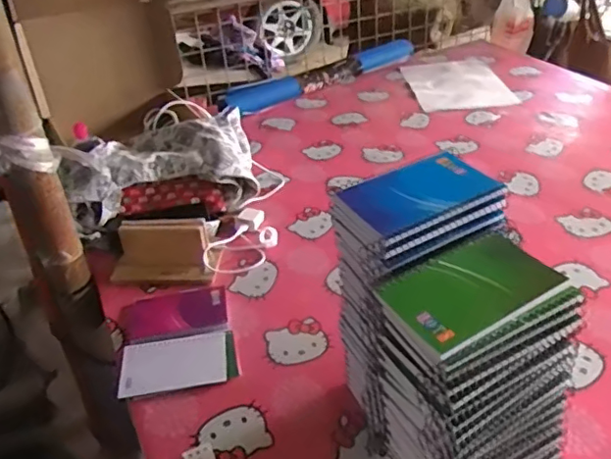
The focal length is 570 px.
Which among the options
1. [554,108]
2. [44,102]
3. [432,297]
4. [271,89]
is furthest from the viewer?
[271,89]

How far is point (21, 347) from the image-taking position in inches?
57.89

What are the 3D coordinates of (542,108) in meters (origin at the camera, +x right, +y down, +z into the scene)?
(0.514, -0.263, 1.227)

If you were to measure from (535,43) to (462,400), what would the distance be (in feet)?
4.897

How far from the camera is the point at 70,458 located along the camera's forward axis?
1384 mm

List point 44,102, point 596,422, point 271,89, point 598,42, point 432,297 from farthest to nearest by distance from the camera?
point 598,42
point 271,89
point 44,102
point 596,422
point 432,297

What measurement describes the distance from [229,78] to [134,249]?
72.2 cm

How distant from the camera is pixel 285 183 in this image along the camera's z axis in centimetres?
106.2

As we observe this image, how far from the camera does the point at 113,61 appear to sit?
112.9 centimetres

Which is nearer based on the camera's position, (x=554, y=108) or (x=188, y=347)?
(x=188, y=347)

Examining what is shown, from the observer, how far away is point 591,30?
173.6 centimetres

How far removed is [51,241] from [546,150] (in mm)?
894

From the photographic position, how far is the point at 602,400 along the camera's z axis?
64.6 centimetres

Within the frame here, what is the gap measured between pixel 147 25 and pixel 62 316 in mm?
604

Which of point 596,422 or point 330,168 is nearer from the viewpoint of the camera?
point 596,422

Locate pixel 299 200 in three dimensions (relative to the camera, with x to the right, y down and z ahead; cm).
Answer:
(-1.1, -5.2, 100.9)

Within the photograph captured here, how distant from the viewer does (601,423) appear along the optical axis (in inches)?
24.45

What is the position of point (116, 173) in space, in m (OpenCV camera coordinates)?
(-0.317, -0.094, 0.942)

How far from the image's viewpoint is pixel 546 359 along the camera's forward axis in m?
0.449

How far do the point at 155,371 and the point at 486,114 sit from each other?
0.886m

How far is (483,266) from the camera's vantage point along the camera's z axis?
18.72 inches

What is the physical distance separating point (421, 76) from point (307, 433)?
102.8cm

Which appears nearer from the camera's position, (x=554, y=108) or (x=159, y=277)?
(x=159, y=277)
